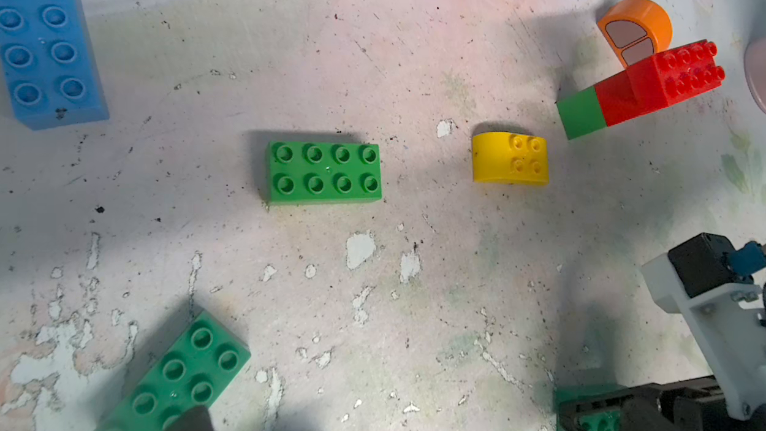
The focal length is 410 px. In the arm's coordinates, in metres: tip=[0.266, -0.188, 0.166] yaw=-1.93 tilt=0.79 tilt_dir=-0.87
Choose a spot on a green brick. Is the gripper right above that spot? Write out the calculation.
Green brick: at (206, 357)
Spot straight below the gripper: (294, 324)
Offset right in the picture: about -0.044 m
Offset up in the picture: about -0.010 m
Picture right, in the arm's axes = (cos(yaw), sin(yaw)) = (cos(-1.93), sin(-1.93)) = (-0.352, -0.936)
Picture up, in the arm's axes = (-sin(yaw), cos(yaw)) = (0.936, -0.352)
Move = offset right * picture right + offset up * picture up = -0.044 * (-0.352, -0.936) + (-0.010) * (0.936, -0.352) = (0.006, 0.045) m
New position = tip + move = (0.266, -0.188) + (0.006, 0.045) = (0.272, -0.143) m
Length of the move = sqrt(0.006^2 + 0.045^2) = 0.045 m
Lined up (within 0.02 m)? 0.045 >= 0.02, so no
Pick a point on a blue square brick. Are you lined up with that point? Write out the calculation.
Blue square brick: at (34, 5)
Spot straight below the gripper: (294, 324)
Offset right in the picture: about -0.127 m
Offset up in the picture: about 0.140 m
Picture right, in the arm's axes = (cos(yaw), sin(yaw)) = (cos(-1.93), sin(-1.93)) = (-0.352, -0.936)
Picture up, in the arm's axes = (-sin(yaw), cos(yaw)) = (0.936, -0.352)
Move = offset right * picture right + offset up * picture up = -0.127 * (-0.352, -0.936) + 0.140 * (0.936, -0.352) = (0.176, 0.070) m
New position = tip + move = (0.266, -0.188) + (0.176, 0.070) = (0.442, -0.118) m
Length of the move = sqrt(0.176^2 + 0.070^2) = 0.189 m
Lined up (within 0.02 m)? 0.189 >= 0.02, so no
